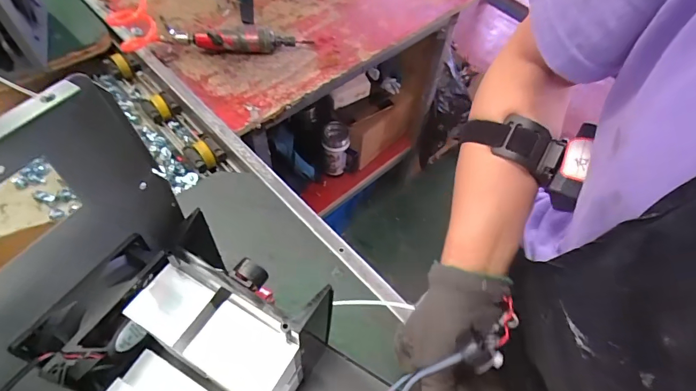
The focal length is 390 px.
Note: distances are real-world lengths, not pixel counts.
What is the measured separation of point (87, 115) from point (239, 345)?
0.644ft

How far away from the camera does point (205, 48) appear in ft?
2.466

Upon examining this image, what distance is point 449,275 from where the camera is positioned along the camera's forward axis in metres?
0.299

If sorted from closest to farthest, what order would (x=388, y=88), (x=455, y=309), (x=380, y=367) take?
(x=455, y=309)
(x=380, y=367)
(x=388, y=88)

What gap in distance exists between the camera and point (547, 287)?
0.892 ft

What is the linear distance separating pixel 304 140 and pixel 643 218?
1050mm

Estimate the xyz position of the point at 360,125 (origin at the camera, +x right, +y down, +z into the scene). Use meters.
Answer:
(0.036, -0.209, 1.183)

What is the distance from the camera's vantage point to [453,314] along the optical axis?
300mm

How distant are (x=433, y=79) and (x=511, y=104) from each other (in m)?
0.914

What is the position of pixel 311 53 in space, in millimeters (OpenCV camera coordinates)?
(-74, -287, 793)

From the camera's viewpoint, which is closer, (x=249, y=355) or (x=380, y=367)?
(x=249, y=355)

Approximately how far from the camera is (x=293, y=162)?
117.5 centimetres

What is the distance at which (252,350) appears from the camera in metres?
0.306

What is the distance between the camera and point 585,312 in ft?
0.792

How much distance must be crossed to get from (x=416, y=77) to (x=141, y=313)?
1068 mm

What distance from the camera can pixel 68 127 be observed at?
0.254 meters

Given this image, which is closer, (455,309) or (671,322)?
(671,322)

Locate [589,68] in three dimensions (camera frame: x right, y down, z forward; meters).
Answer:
(0.157, -0.083, 0.256)

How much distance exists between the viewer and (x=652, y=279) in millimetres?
196

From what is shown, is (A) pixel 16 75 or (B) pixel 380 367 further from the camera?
(A) pixel 16 75

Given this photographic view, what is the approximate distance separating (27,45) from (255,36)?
1.205 feet

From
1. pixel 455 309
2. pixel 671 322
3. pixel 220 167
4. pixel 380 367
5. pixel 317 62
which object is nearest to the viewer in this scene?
pixel 671 322

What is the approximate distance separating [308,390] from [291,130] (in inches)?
33.21
